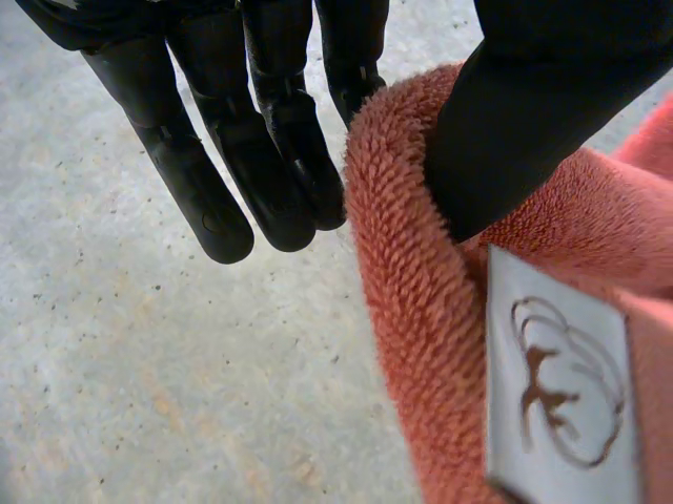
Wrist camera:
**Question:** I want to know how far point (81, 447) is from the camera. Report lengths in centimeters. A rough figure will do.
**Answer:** 53 cm.

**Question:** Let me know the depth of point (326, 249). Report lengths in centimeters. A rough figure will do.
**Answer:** 63 cm.

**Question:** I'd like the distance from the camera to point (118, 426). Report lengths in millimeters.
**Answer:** 537 mm.

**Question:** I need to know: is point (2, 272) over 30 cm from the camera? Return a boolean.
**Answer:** True

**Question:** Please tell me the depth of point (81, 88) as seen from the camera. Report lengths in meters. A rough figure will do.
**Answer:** 0.78 m.

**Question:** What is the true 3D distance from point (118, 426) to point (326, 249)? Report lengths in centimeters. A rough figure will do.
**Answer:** 37 cm.

